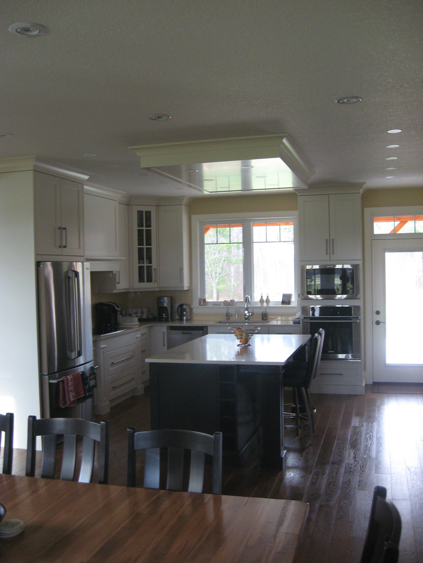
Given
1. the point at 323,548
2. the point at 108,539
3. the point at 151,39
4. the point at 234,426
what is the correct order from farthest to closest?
the point at 234,426
the point at 323,548
the point at 151,39
the point at 108,539

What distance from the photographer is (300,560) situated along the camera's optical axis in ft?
9.22

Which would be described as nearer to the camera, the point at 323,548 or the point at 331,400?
the point at 323,548

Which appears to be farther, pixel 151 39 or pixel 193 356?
pixel 193 356

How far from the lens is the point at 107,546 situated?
1622 millimetres

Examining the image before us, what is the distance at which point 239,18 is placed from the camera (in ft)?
6.86

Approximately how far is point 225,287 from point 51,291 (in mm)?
3301

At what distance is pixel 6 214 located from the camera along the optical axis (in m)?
4.61

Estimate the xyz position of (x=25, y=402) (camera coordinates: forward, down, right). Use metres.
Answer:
(4.66, 1.09, -1.67)

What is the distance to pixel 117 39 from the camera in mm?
2260

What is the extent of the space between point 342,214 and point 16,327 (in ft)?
13.3

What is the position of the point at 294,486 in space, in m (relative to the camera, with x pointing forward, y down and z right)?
(3.75, 1.49, 0.60)

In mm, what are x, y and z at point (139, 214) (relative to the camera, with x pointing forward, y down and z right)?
(7176, -934, -996)

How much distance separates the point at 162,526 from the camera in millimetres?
1749

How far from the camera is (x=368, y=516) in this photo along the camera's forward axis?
3295 mm

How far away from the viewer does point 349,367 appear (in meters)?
6.49

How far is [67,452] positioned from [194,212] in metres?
5.48

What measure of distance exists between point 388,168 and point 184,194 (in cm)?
272

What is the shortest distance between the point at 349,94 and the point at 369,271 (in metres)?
4.24

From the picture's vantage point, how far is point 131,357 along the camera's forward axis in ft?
21.3

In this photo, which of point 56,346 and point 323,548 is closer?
point 323,548

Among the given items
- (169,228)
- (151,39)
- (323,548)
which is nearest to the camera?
(151,39)

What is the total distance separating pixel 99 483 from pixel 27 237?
291 centimetres
